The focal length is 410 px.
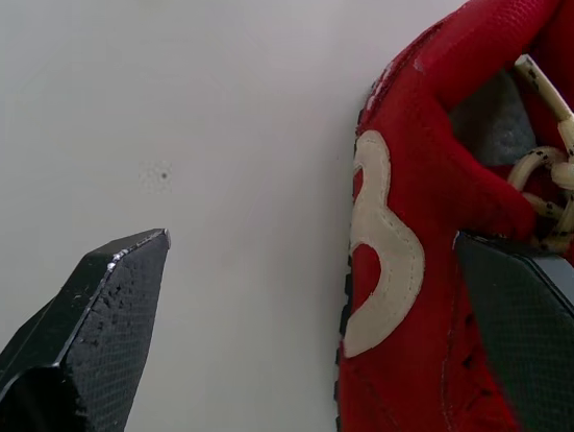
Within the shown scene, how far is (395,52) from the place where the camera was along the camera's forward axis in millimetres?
131

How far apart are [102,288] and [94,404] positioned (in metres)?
0.018

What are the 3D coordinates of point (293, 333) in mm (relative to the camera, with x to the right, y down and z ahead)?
(2, 36, 126)

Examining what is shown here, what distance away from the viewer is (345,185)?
13.0 cm

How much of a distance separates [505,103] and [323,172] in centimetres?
5.3

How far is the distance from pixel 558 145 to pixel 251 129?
81 millimetres

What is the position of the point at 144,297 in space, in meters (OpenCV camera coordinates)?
(-0.029, 0.017, 0.082)

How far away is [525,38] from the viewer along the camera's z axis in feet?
0.297

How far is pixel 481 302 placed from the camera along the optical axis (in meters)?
0.089

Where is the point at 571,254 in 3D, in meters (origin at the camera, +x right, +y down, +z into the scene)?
(0.062, 0.008, 0.091)

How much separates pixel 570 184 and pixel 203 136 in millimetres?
96

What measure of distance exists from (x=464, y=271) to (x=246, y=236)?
6.1cm

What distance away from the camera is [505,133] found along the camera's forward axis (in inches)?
4.02

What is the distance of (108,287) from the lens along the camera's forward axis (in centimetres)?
6.8

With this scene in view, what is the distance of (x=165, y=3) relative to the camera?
12.5 cm

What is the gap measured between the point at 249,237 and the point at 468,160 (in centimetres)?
6.4

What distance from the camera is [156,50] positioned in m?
0.125

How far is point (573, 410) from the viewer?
0.063m
